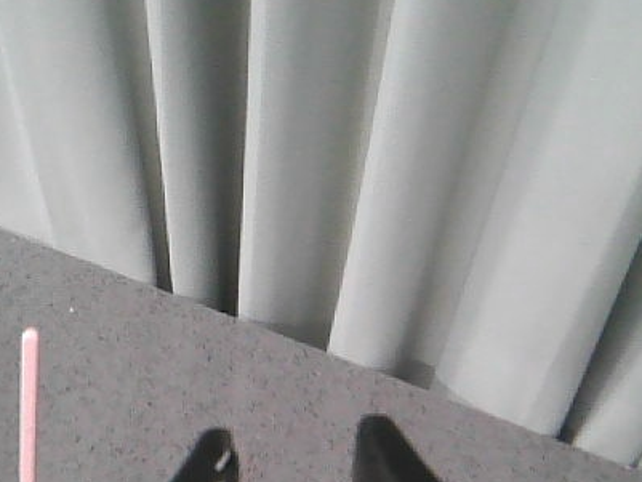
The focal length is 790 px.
Compute the depth of point (597, 284) in camera coordinates. (Unit: mm) around 495 mm
Estimate the distance from the camera to point (325, 389). (Unit: mm) around 596 mm
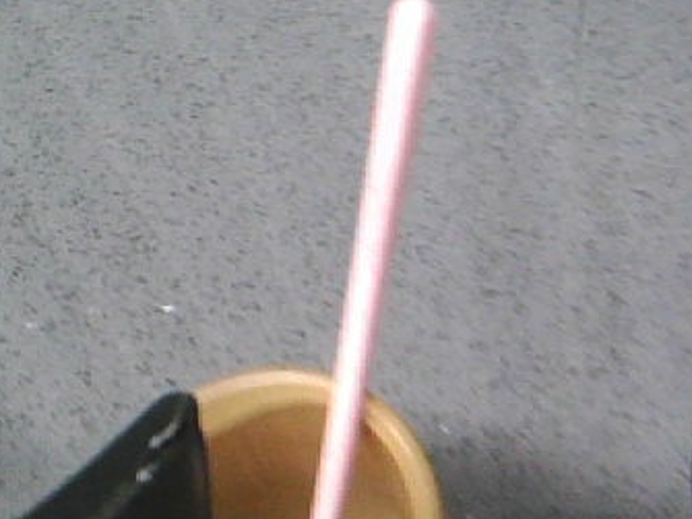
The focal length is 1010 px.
Compute the depth of point (583, 147) in camera coordinates. (Unit: mm) around 426 mm
Estimate the distance from the camera to point (356, 160). (Unit: mm) around 440 mm
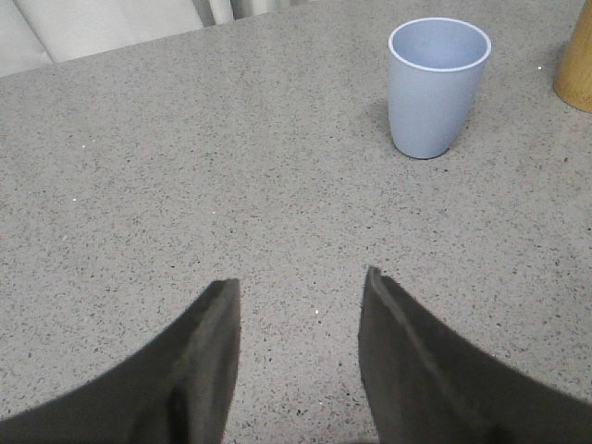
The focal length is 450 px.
Compute the depth of point (194, 71) in camera coordinates. (Unit: mm) around 551 mm
Estimate the distance from the camera to point (26, 141). (Unit: mm) around 488 mm
